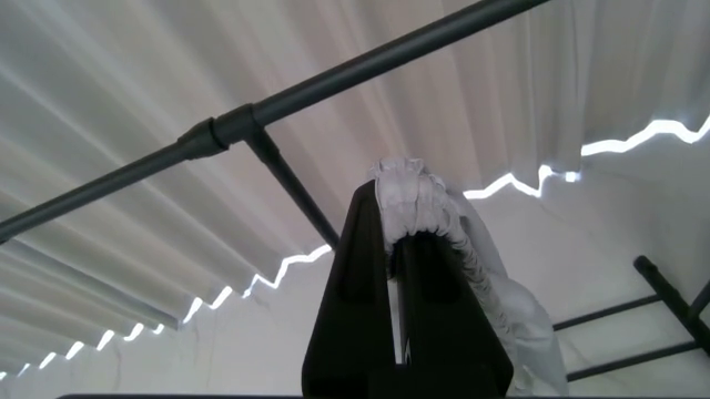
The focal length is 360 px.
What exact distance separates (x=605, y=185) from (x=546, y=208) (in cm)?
23.0

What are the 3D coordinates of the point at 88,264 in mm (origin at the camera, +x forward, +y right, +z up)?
(1378, -1033, -251)

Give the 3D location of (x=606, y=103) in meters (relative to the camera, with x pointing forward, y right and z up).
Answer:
(1.251, 0.886, 0.339)

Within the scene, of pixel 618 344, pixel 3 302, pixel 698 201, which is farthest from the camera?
pixel 3 302

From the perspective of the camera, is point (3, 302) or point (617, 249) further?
point (3, 302)

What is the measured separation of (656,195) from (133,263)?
6.533 feet

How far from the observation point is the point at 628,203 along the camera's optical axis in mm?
1285

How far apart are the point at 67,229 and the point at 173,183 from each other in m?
0.45

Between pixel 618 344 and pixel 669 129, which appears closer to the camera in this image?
pixel 618 344

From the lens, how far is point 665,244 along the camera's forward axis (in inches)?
45.79

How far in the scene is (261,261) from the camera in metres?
1.58

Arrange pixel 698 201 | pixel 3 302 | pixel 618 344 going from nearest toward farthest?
pixel 618 344
pixel 698 201
pixel 3 302

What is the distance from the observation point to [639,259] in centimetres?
114.6

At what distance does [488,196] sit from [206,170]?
1111 mm

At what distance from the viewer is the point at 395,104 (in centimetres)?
115.2

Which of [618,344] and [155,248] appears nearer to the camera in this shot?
[618,344]

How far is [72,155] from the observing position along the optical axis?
1057mm

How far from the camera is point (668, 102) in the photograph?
4.268 ft

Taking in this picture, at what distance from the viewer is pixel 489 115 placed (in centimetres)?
125.6

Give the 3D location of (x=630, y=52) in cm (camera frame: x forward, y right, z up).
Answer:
(111.0, 86.3, 46.0)

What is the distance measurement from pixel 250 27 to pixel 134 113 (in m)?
0.42

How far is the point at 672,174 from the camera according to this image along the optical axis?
128.8 cm

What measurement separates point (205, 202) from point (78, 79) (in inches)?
20.83
